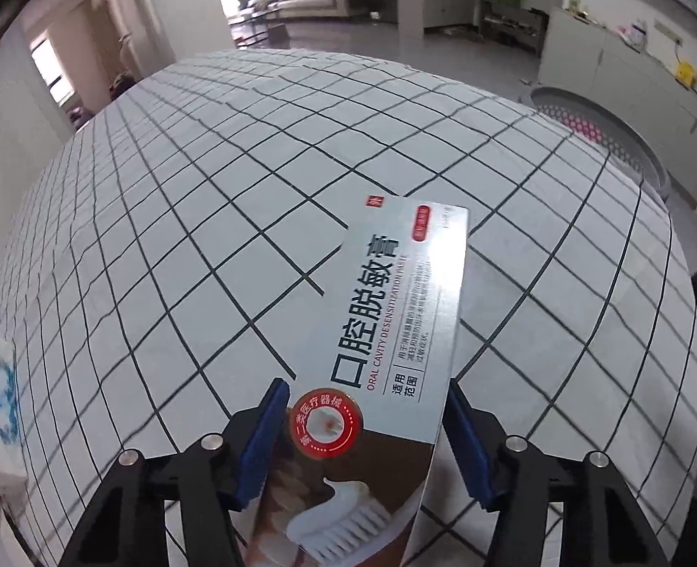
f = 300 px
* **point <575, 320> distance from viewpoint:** 13.3 cm.
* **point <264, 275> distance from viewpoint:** 16.8 cm.
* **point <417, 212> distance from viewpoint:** 13.2 cm.
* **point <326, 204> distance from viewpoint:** 19.1 cm.
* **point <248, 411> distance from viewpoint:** 8.7 cm.
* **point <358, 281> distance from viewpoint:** 11.7 cm.
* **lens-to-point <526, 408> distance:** 11.6 cm.
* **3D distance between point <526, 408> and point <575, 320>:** 6.1 cm.
